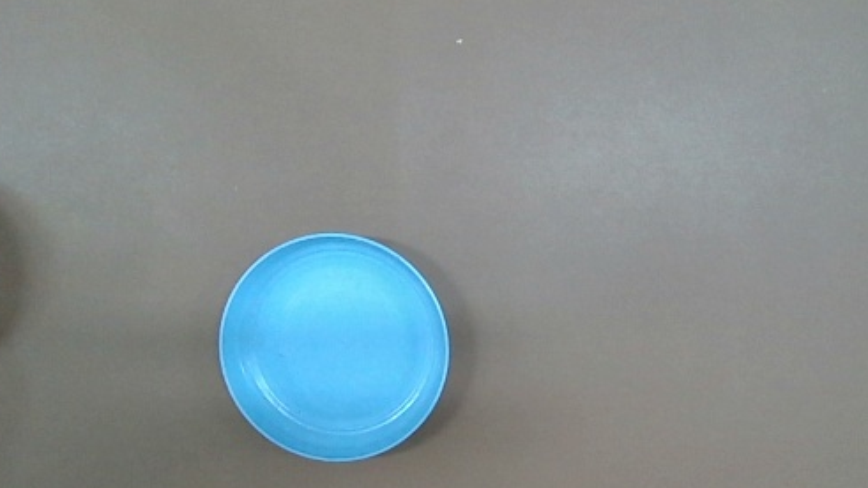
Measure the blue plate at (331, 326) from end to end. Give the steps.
True size ≈ 19.6 cm
Edges: (220, 347), (448, 347)
Size in the image = 448 - 220 = 228 px
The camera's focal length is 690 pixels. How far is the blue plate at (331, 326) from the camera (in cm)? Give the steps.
Distance from the camera = focal length × true size / size in the image = 690 × 19.6 / 228 = 59.3 cm
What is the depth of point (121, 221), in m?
0.60
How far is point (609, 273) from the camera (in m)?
0.60
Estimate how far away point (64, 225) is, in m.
0.60
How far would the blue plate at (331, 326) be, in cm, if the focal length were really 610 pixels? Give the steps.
Distance from the camera = focal length × true size / size in the image = 610 × 19.6 / 228 = 52.4 cm
